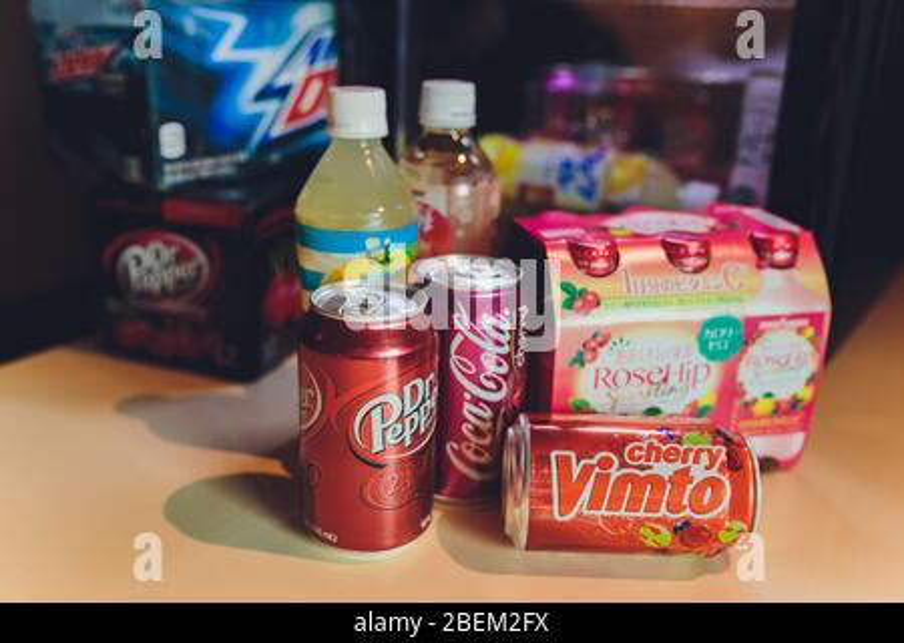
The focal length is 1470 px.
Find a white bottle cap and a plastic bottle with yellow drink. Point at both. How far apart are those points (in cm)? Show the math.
White bottle cap: pixel (358, 113), depth ≈ 80.0 cm
Plastic bottle with yellow drink: pixel (354, 199), depth ≈ 83.3 cm
Offset in the image plane ≈ 4.4 cm
Depth offset = 83.3 - 80.0 = 3.3 cm
Straight-line distance = √(offset in the image plane² + depth offset²) = √(4.4² + 3.3²) = 5.5 cm
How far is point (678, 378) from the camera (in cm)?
81.5
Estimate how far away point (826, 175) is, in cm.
89.8
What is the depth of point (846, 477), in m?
0.850
